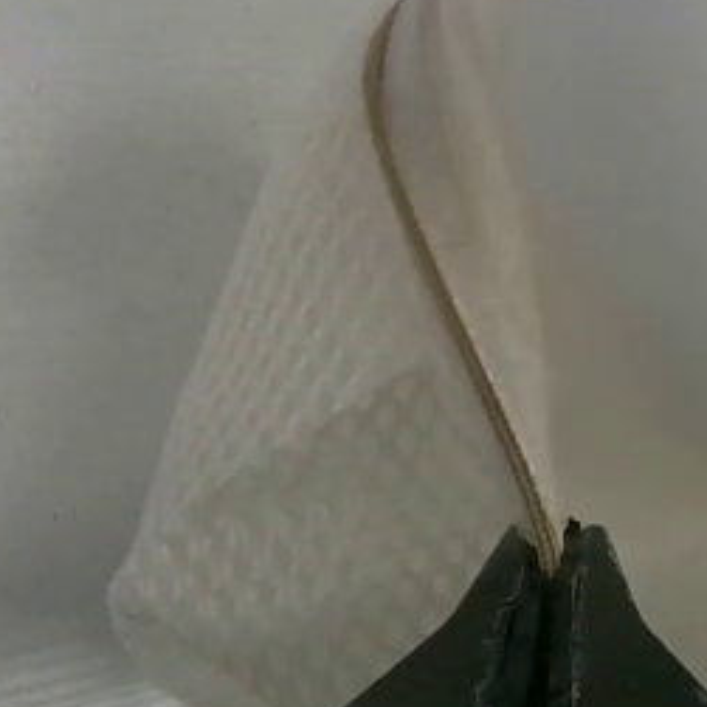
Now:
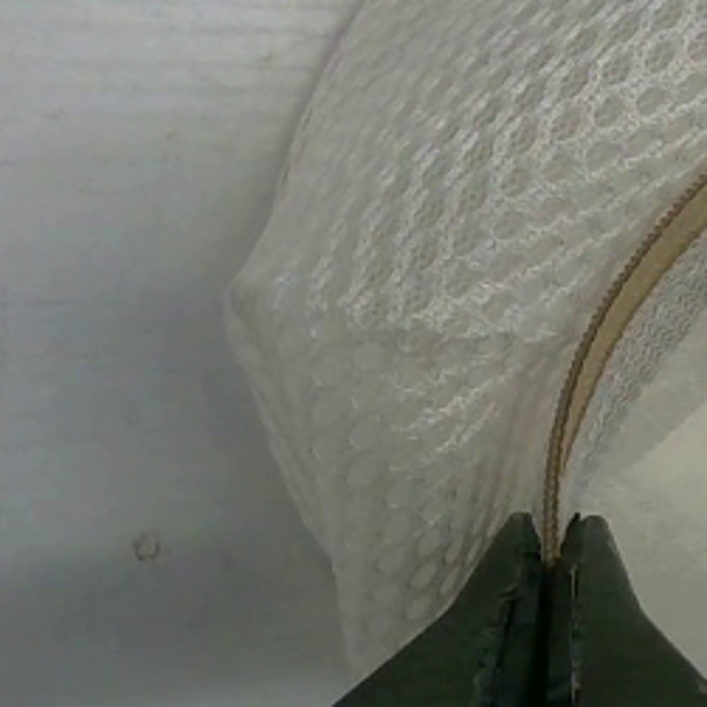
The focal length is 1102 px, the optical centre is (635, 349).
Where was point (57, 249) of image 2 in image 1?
out of view
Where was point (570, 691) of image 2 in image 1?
on the gripper
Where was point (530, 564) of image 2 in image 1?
on the gripper
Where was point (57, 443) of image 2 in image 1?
out of view
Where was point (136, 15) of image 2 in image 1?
out of view
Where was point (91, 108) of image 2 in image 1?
out of view
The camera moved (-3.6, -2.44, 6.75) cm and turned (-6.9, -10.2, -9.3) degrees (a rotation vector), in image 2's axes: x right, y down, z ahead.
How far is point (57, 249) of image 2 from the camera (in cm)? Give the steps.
Match in image 1: out of view, so can't triangulate
Depth by eye ≈ 15.7 cm
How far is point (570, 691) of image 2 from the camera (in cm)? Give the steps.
Match in image 1: it moves with the camera, so can't triangulate
Depth by eye ≈ 8.8 cm
